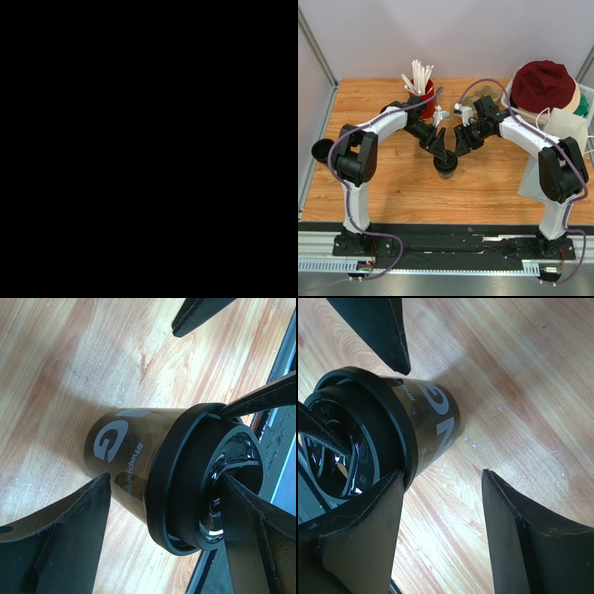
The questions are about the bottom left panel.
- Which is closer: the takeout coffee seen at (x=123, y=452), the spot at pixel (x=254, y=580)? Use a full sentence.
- Checking the takeout coffee seen at (x=123, y=452) against the spot at pixel (x=254, y=580), the one with less depth is the spot at pixel (x=254, y=580).
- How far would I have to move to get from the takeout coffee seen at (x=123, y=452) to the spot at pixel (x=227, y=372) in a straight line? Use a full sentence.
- The real-world distance between the takeout coffee seen at (x=123, y=452) and the spot at pixel (x=227, y=372) is approximately 20 centimeters.
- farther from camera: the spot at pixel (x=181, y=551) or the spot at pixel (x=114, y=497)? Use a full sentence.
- Between the spot at pixel (x=181, y=551) and the spot at pixel (x=114, y=497), the object deeper in the scene is the spot at pixel (x=114, y=497).
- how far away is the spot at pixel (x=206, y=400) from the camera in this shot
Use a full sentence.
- The camera is separated from the spot at pixel (x=206, y=400) by 29 centimeters.
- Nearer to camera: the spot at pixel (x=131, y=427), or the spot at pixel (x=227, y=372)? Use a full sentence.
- Comparing how far the spot at pixel (x=131, y=427) and the spot at pixel (x=227, y=372) are from the camera, the nearer is the spot at pixel (x=131, y=427).
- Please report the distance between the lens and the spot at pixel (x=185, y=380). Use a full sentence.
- The distance between the lens and the spot at pixel (x=185, y=380) is 26 centimeters.
